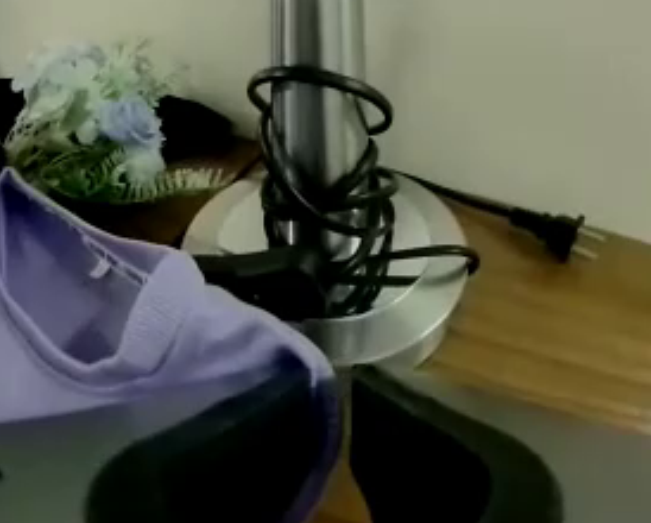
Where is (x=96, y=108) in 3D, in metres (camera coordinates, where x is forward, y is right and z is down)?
(0.205, -0.158, -0.098)

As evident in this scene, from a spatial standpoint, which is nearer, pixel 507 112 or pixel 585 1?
pixel 585 1

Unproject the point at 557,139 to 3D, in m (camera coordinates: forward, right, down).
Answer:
(0.195, 0.150, -0.074)

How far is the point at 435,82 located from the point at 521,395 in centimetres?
19.0

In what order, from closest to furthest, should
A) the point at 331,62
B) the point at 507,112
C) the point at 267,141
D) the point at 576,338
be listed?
the point at 331,62 → the point at 267,141 → the point at 576,338 → the point at 507,112

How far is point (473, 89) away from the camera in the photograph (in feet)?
0.659

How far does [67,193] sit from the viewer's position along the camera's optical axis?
223mm

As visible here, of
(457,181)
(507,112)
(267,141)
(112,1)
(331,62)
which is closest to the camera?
(331,62)

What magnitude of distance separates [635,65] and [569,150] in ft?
0.221

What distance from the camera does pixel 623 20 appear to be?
0.133 m

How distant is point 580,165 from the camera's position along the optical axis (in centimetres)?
19.8

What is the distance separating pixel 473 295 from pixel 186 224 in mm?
186

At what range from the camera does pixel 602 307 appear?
17.7 centimetres

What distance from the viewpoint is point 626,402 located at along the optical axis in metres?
0.139

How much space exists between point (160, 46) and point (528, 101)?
1.086 ft

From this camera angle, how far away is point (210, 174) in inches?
10.05

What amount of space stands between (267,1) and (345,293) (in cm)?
22.3

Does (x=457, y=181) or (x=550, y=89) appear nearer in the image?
(x=550, y=89)

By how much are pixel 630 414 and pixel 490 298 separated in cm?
9.2

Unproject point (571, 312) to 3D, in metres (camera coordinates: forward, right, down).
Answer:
(0.177, 0.135, 0.033)

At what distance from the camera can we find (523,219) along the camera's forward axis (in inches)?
8.43

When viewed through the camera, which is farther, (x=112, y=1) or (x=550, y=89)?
(x=112, y=1)

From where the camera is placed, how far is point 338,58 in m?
0.106
